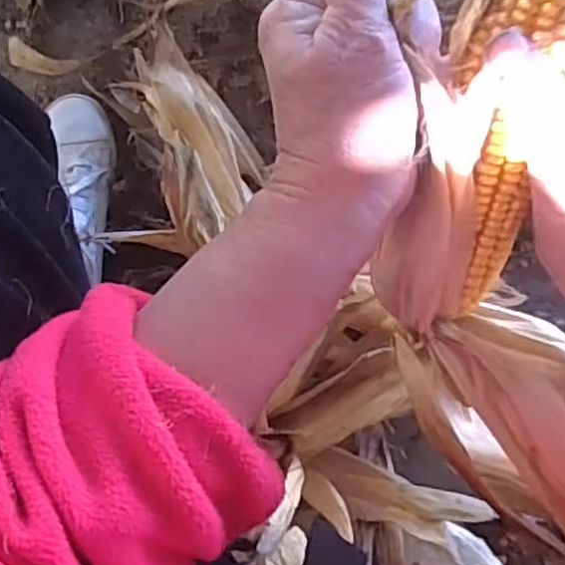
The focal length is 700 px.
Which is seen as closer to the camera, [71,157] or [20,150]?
[20,150]

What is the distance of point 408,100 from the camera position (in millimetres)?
250

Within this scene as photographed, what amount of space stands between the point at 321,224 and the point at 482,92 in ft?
0.244

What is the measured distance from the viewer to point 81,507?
23.4 centimetres

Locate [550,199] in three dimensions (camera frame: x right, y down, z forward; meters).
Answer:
(0.098, -0.032, 0.273)

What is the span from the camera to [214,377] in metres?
0.259

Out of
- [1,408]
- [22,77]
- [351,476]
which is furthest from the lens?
[22,77]

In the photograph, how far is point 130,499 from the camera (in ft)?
0.784

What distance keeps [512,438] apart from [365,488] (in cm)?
28.4

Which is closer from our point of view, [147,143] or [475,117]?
[475,117]

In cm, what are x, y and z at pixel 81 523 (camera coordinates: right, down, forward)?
(-6.7, 7.9, 23.4)

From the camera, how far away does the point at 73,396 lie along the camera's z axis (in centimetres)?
25.0

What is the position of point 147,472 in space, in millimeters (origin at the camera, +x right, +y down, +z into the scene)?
(-46, 63, 238)

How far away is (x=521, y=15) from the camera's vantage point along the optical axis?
268 mm

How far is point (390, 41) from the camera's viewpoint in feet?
0.801

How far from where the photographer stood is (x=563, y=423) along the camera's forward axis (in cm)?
30.8

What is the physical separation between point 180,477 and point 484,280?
171mm

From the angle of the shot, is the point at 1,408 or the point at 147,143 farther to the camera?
the point at 147,143

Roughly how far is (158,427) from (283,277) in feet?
0.224

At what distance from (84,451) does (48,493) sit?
17 millimetres

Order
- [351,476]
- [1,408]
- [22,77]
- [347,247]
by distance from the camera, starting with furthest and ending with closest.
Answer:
1. [22,77]
2. [351,476]
3. [347,247]
4. [1,408]

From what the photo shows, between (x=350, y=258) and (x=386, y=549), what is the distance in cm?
39.1

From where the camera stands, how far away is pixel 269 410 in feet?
1.852
